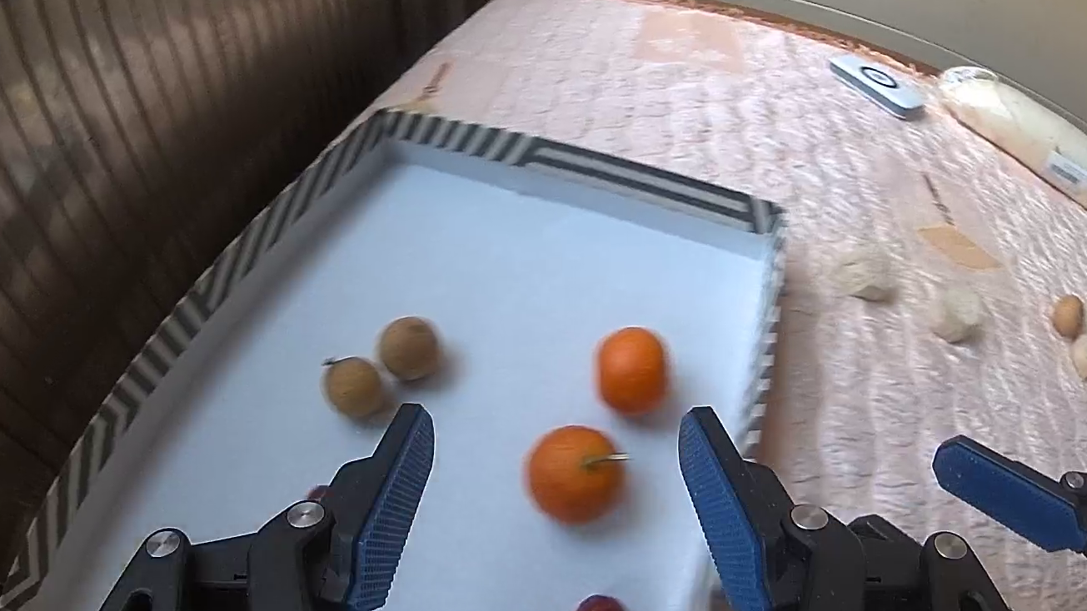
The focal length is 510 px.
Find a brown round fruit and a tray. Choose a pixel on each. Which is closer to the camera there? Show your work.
Brown round fruit: at (410, 346), depth ≈ 18.5 cm
Tray: at (526, 245), depth ≈ 24.4 cm
Depths: 18.5 < 24.4
Closer to the camera: brown round fruit
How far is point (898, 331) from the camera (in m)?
0.218
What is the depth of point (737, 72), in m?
0.387
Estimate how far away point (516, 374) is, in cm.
20.0
